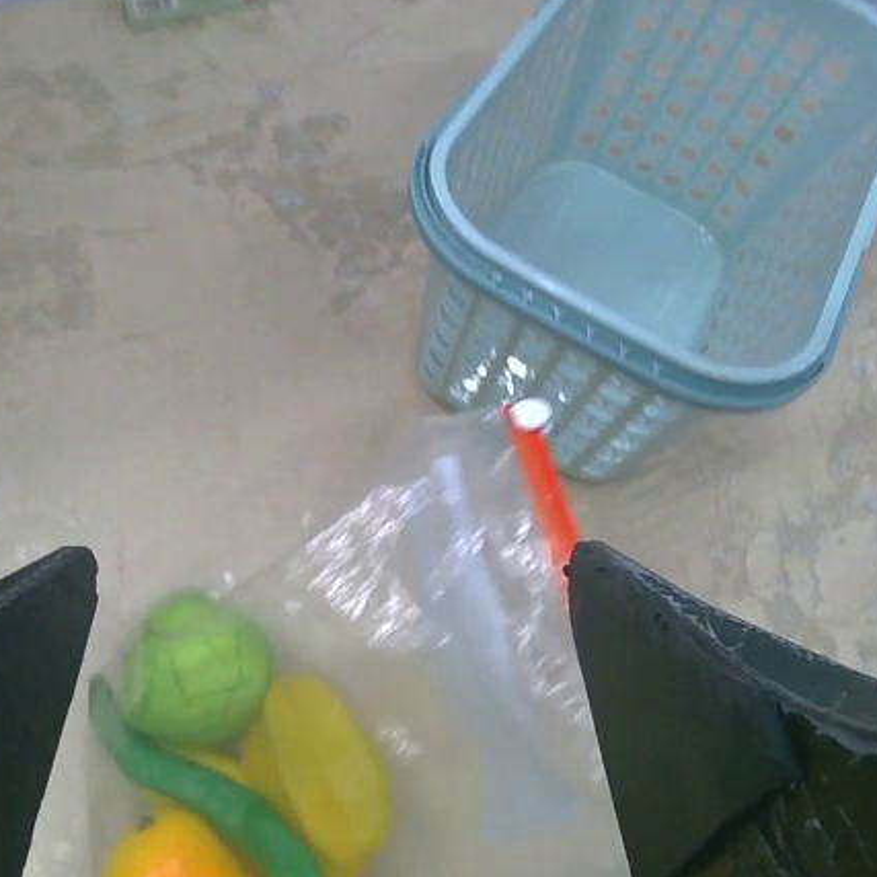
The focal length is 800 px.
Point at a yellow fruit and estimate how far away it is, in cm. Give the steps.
Location: (333, 777)
Edge pixels: (295, 677), (366, 861)
Size in the image = √((366 - 295)² + (861 - 677)²) = 197 px
Physical size ≈ 8.2 cm
Depth = focal length · physical size / size in the image = 800 · 8.2 / 197 = 33.3 cm
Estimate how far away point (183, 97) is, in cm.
58.0
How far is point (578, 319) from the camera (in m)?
0.33
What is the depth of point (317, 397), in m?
0.49
